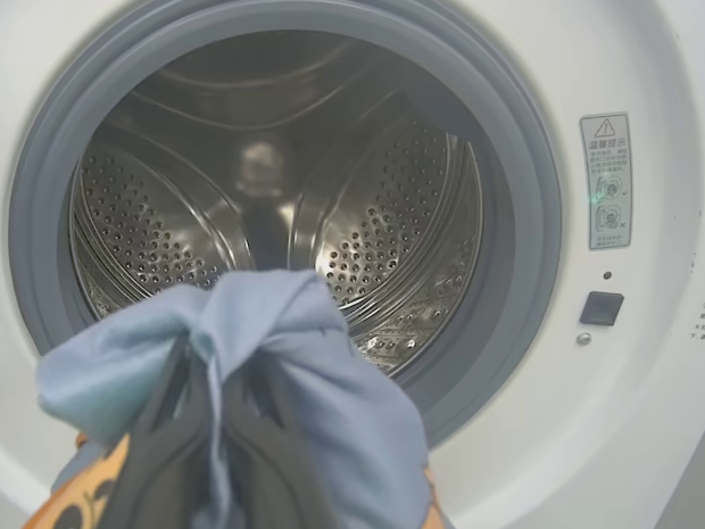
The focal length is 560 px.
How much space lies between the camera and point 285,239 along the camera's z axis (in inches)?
26.15

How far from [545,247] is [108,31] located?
28.5 centimetres

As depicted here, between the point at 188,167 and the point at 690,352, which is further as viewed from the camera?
the point at 188,167

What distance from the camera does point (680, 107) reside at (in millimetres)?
339

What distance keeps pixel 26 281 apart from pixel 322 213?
40.2 cm

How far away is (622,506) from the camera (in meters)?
0.445

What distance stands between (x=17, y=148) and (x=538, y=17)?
0.295m

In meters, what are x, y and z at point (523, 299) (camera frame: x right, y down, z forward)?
(0.104, 0.022, 0.382)

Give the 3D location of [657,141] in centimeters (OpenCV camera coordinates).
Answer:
(17.1, -7.1, 35.5)

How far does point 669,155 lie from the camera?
35.7cm

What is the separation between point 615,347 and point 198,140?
432mm

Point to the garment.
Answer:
(301, 381)

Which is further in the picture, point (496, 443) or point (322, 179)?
point (322, 179)

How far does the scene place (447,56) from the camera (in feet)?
1.018

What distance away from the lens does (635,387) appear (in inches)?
16.11

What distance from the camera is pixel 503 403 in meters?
0.416

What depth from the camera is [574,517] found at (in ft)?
1.441

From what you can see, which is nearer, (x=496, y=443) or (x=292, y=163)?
(x=496, y=443)
